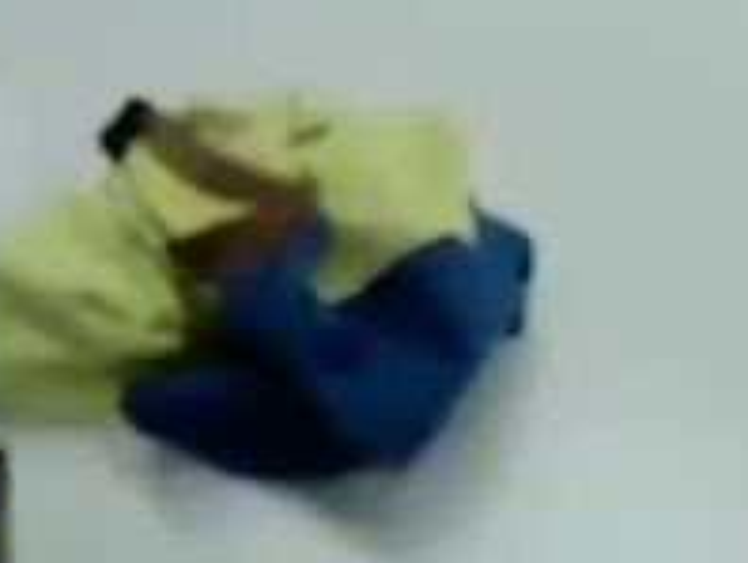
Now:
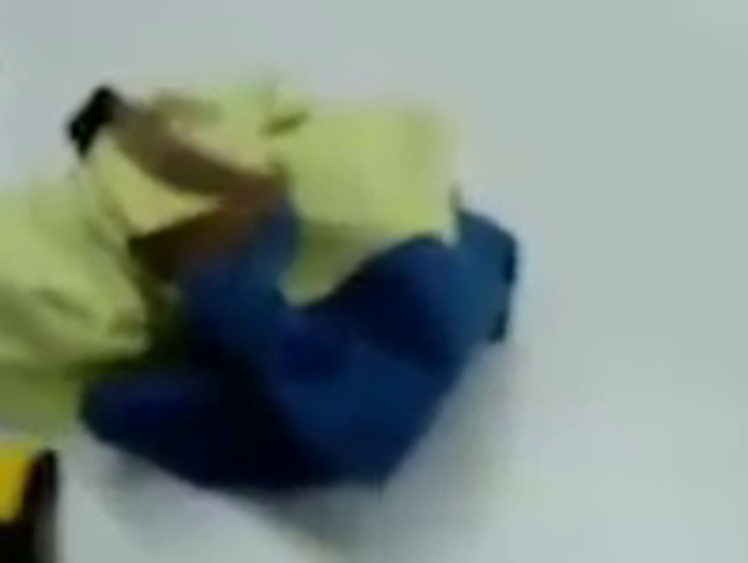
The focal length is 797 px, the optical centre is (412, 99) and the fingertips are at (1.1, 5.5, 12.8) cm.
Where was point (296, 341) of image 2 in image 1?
[327, 338]
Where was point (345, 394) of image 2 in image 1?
[372, 387]
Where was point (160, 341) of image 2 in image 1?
[196, 339]
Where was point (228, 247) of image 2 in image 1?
[261, 250]
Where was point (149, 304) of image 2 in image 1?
[186, 303]
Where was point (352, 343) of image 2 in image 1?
[377, 339]
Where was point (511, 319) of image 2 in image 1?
[527, 315]
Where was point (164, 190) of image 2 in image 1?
[198, 196]
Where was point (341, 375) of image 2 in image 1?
[368, 369]
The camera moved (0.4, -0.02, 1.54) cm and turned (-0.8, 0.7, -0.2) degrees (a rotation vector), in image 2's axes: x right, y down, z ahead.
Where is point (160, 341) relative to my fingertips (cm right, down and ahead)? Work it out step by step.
Match in image 1: (196, 339)
Lens distortion: too large to triangulate
Depth by eye ≈ 24.3 cm
Right of the camera ≈ -8.2 cm
Down from the camera ≈ 7.9 cm
From the fingertips = (right, down, depth) - fingertips = (-8.2, 7.9, 24.3) - (1.1, 5.5, 12.8) = (-9.3, 2.4, 11.5) cm
Would the fingertips close on that exact spot? no
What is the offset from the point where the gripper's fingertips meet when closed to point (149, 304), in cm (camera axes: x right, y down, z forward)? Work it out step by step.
Match in image 1: (186, 303)
Lens distortion: too large to triangulate
Depth by eye ≈ 24.9 cm
Right of the camera ≈ -8.8 cm
Down from the camera ≈ 6.8 cm
From the fingertips = (right, down, depth) - fingertips = (-8.8, 6.8, 24.9) - (1.1, 5.5, 12.8) = (-9.9, 1.3, 12.1) cm
Would the fingertips close on that exact spot? no
